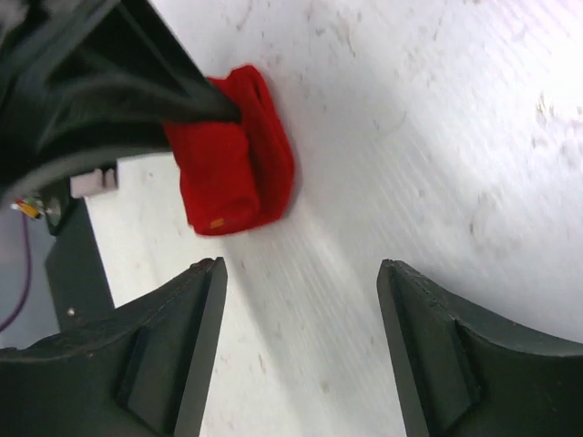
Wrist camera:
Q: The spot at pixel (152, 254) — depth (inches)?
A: 12.0 inches
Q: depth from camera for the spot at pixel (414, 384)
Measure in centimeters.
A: 10.3 centimeters
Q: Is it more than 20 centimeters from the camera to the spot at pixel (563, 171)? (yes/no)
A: no
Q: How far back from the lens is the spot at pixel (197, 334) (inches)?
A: 4.5 inches
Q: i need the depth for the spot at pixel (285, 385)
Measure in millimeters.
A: 211 millimeters
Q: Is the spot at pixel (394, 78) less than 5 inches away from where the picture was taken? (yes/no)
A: no
